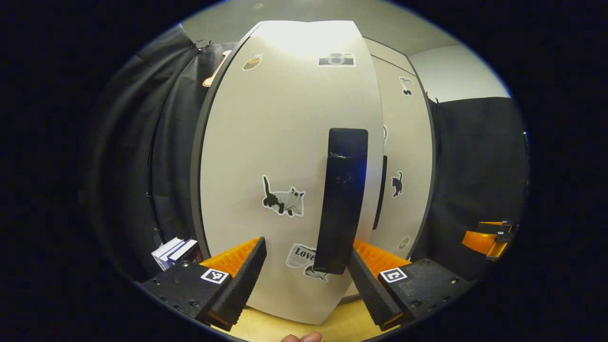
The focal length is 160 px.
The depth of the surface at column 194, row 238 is 39.2 centimeters.
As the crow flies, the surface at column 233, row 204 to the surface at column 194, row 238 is 43.1 centimeters.
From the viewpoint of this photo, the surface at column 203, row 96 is 47.3 centimeters away.
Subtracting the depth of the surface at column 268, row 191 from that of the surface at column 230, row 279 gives -9.7 centimeters.
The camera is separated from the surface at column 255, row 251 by 11.4 centimeters.
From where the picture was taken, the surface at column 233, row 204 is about 17.6 centimeters away.
